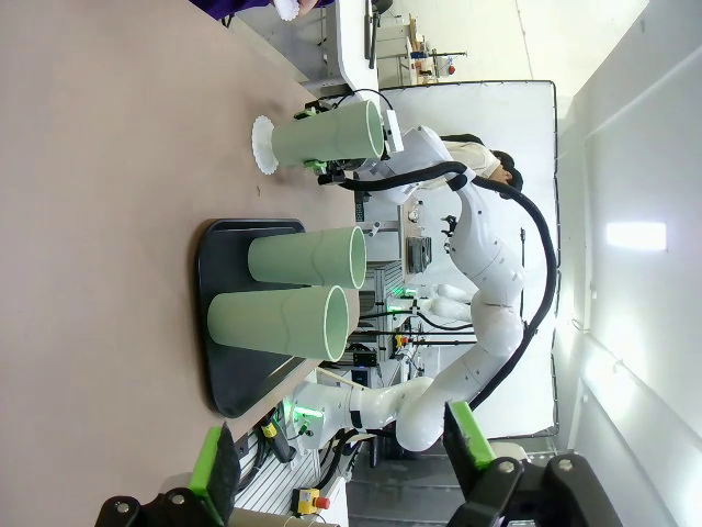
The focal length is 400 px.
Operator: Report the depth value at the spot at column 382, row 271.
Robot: 250.4 centimeters
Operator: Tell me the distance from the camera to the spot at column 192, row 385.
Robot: 44.1 centimeters
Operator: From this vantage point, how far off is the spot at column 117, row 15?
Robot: 28.7 centimeters
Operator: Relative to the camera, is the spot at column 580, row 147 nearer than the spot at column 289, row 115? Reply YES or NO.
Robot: NO
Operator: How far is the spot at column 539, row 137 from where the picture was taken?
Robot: 309.9 centimeters
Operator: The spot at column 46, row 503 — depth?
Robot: 21.5 centimeters
